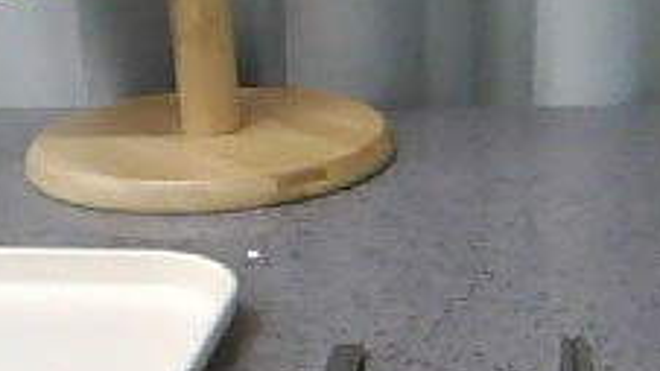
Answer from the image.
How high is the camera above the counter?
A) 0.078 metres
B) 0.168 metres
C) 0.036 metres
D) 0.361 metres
B

